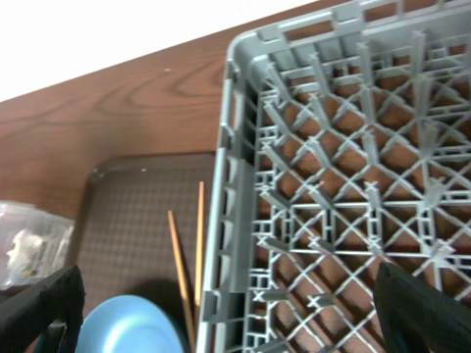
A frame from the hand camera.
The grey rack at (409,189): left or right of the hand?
right
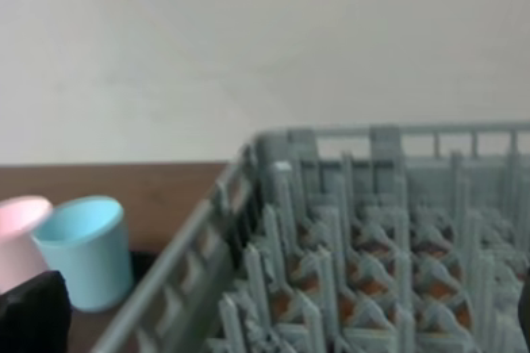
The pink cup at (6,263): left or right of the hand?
left
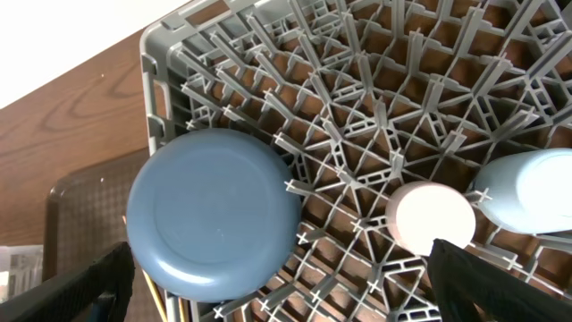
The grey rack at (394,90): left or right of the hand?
right
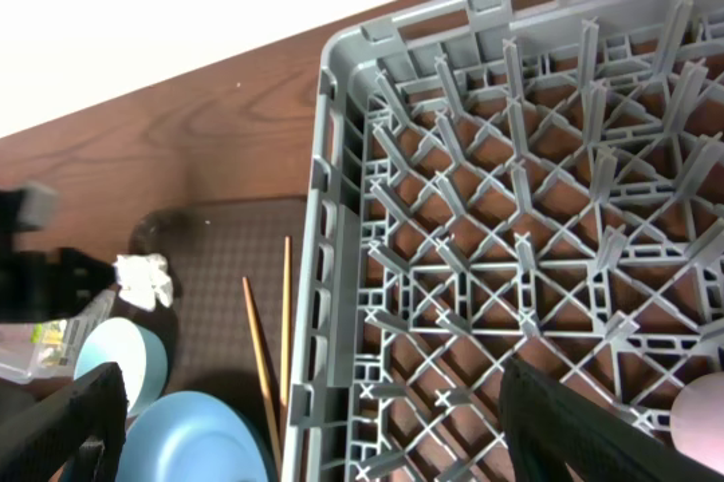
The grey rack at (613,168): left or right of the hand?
right
